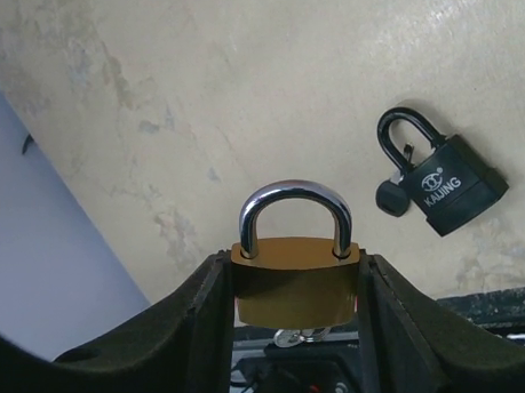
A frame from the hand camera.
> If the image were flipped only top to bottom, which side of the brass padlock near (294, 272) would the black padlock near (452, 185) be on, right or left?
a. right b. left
a
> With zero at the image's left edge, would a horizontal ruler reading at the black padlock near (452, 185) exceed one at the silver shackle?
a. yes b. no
a
